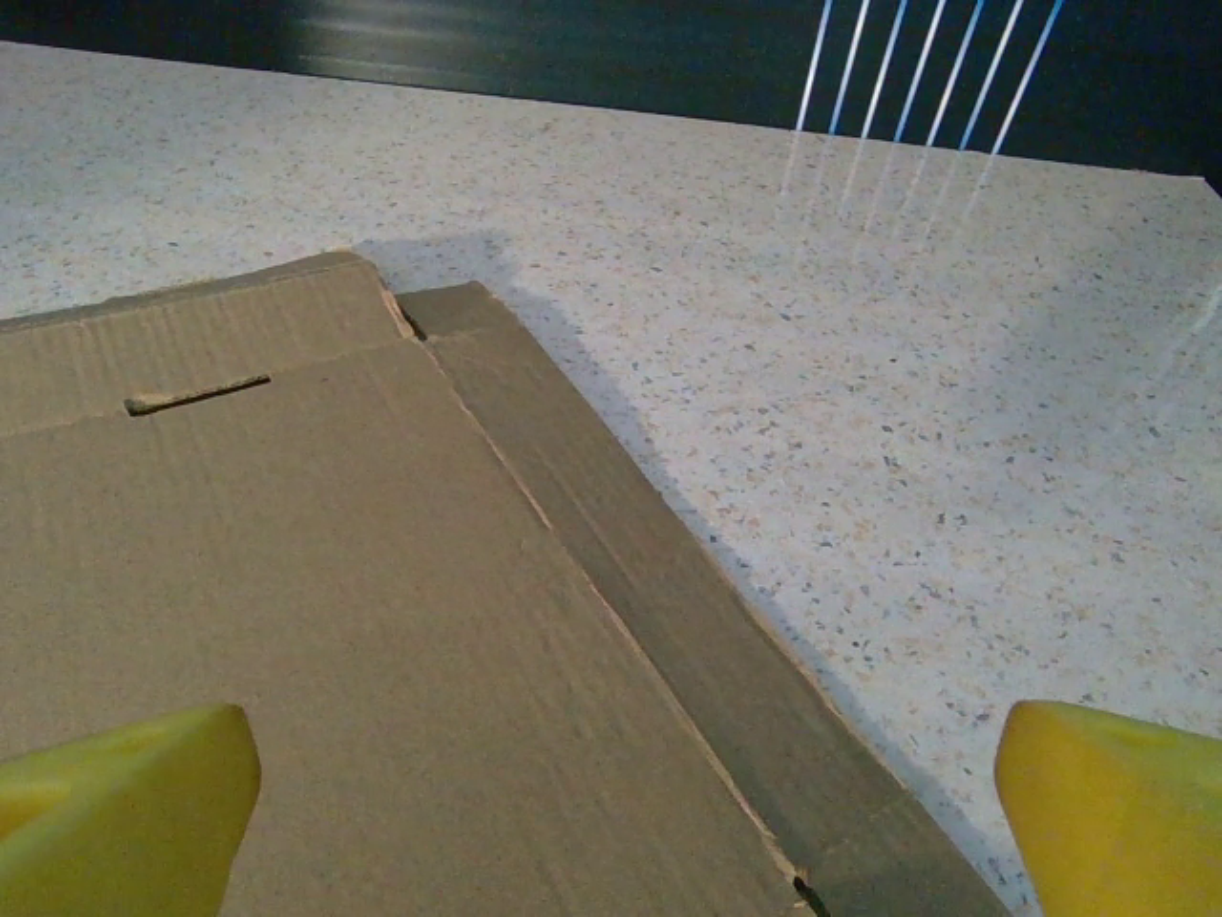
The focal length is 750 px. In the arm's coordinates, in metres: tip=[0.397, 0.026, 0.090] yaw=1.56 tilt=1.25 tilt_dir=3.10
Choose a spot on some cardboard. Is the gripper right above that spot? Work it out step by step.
Cardboard: at (346, 612)
Going straight down, the gripper lands at: (594, 907)
Gap right in the image ≈ -0.063 m
Gap up in the image ≈ 0.064 m
Image right, in the arm's axes = (cos(yaw), sin(yaw)) = (cos(1.56), sin(1.56)) = (0.011, 1.000)
Image up, in the arm's axes = (-sin(yaw), cos(yaw)) = (-1.000, 0.011)
Move = gap right × image right + gap up × image up = -0.063 × (0.011, 1.000) + 0.064 × (-1.000, 0.011) = (-0.065, -0.062) m
Target = tip + move = (0.397, 0.026) + (-0.065, -0.062) = (0.332, -0.036) m
Distance to move = √((-0.065)² + (-0.062)²) = 0.090 m
Lined up (within 0.02 m)? 0.090 ≥ 0.02, so no
